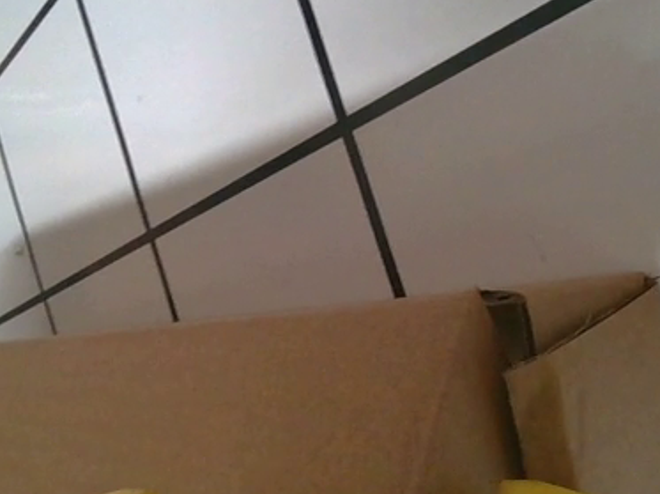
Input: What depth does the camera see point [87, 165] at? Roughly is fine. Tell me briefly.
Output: Seen from the camera, point [87, 165] lies at a depth of 0.27 m.
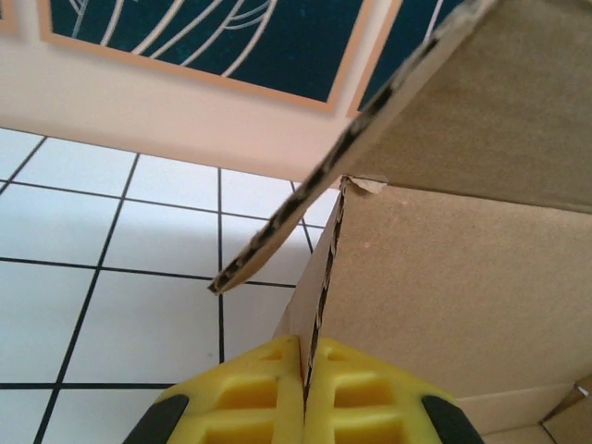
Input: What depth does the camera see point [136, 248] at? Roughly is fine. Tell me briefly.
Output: Seen from the camera, point [136, 248] lies at a depth of 0.33 m.
